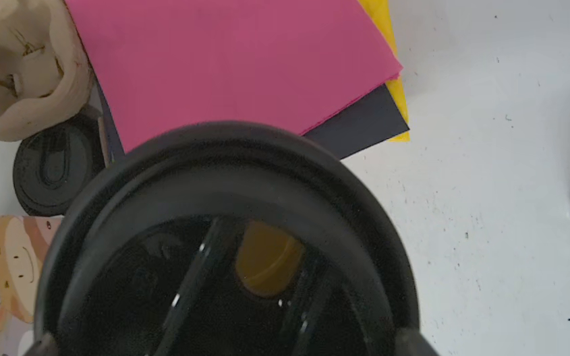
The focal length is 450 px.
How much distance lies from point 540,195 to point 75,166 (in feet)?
1.13

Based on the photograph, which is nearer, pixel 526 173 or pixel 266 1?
pixel 266 1

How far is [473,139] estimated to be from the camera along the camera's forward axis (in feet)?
1.21

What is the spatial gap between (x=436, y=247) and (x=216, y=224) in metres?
0.29

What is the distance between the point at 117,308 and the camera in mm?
95

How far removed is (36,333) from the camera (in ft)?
0.30

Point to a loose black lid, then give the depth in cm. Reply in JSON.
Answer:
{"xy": [54, 168], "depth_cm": 34.4}

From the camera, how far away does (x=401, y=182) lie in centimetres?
36.6

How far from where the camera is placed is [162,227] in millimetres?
92

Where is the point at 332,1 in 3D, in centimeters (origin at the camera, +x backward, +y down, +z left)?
(-32.4, -12.0, -3.4)

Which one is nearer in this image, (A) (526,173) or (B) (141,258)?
(B) (141,258)

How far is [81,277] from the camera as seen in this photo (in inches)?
3.49

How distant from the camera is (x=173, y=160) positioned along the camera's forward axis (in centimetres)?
9.3

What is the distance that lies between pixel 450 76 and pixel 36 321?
13.75 inches

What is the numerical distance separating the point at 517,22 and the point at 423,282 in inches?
7.96

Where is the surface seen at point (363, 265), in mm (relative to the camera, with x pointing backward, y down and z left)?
(-91, 14, -14)

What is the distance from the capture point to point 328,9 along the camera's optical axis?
32.4 cm

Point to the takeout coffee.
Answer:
(222, 246)

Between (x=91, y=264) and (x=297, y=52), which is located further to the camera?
(x=297, y=52)
